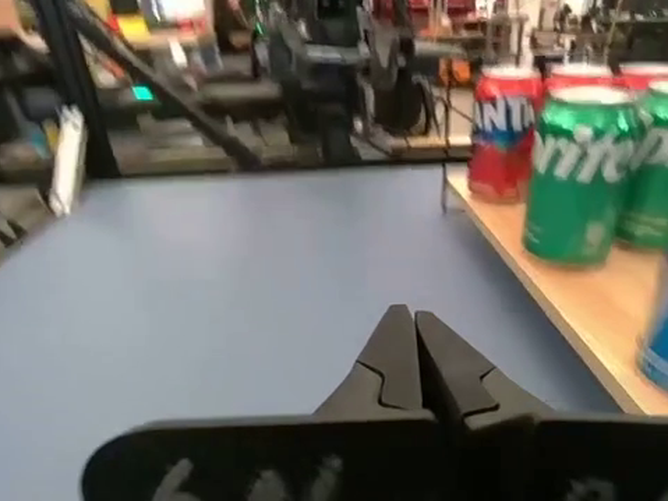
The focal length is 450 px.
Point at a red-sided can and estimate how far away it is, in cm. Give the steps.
Location: (511, 84)
Edges: (499, 200), (511, 66)
Apparent span = √((511 − 499)² + (200 − 66)²) = 135 px
Physical span ≈ 12.0 cm
Depth = focal length × physical span ÷ apparent span = 450 × 12.0 ÷ 135 = 40.0 cm
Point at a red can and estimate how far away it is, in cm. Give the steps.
Location: (572, 74)
Edges: (548, 77), (612, 72)
Apparent span = √((612 − 548)² + (77 − 72)²) = 64 px
Physical span ≈ 5.8 cm
Depth = focal length × physical span ÷ apparent span = 450 × 5.8 ÷ 64 = 40.8 cm
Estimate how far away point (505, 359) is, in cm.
32.7
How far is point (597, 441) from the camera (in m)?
0.036
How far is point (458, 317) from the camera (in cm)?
37.2
